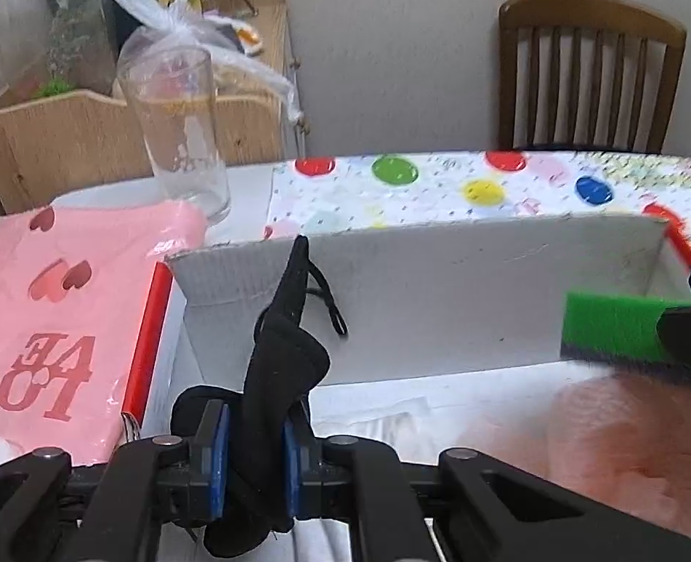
Q: Give me the depth of the open white box near x=441, y=273. Measure in mm. Tell me briefly.
A: About 272 millimetres.
Q: Distance of the pink cloth near x=644, y=454 from the lens? Measure in mm. Tell me briefly.
A: Roughly 186 millimetres from the viewpoint.
Q: From where this photo was taken, how far away is the black eye mask near x=276, y=381? Measure in mm. Tell me briefly.
A: Roughly 137 millimetres.
Q: What is the distance between the black eye mask near x=276, y=381 and the open white box near x=441, y=273, measured point to point? Measure in mm. Tell me briefly.
A: Around 154 millimetres.
